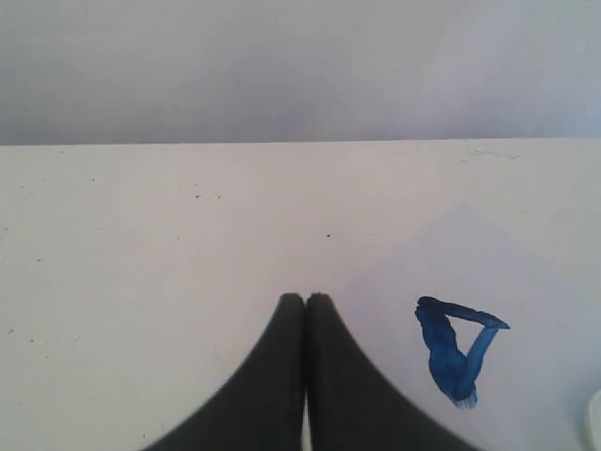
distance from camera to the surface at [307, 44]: 52 cm
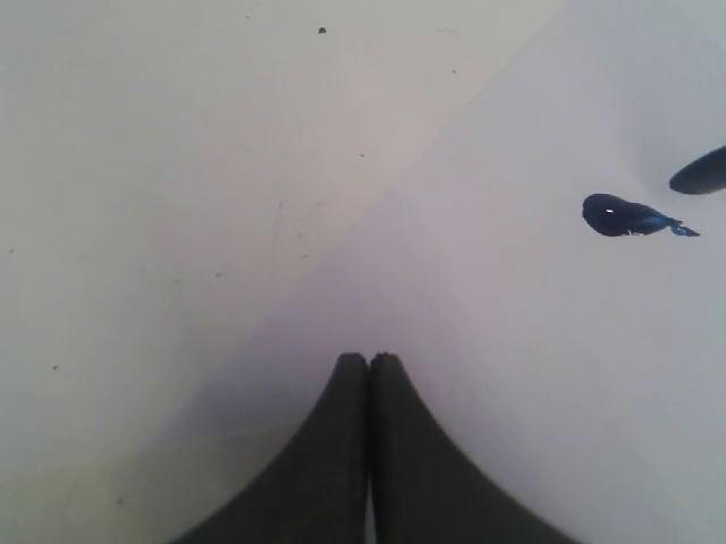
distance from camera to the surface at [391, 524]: 6 cm
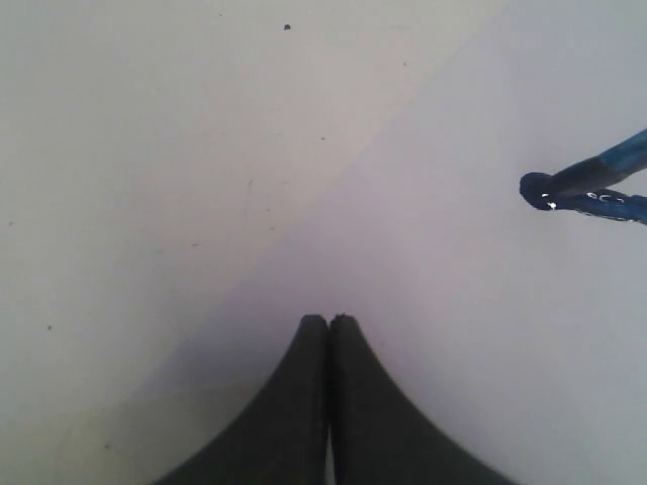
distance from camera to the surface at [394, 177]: 18 cm
